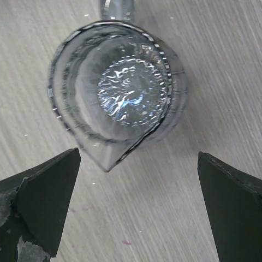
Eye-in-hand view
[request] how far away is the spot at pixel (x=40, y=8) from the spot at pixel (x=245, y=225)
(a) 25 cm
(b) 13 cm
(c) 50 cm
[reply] a
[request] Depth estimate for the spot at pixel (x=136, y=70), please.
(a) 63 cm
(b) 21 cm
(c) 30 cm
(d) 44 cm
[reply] b
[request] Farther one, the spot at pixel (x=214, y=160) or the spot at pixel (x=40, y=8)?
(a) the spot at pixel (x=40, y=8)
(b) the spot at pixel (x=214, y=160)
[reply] a
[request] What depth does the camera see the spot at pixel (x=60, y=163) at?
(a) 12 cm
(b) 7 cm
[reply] a
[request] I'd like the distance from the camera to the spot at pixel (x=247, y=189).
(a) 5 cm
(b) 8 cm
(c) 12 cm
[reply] b
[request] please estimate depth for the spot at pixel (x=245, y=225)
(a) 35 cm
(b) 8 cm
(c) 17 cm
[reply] b
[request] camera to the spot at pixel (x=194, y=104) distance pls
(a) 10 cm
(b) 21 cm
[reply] b
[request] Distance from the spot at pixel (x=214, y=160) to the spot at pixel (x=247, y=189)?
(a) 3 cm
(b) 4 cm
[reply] b
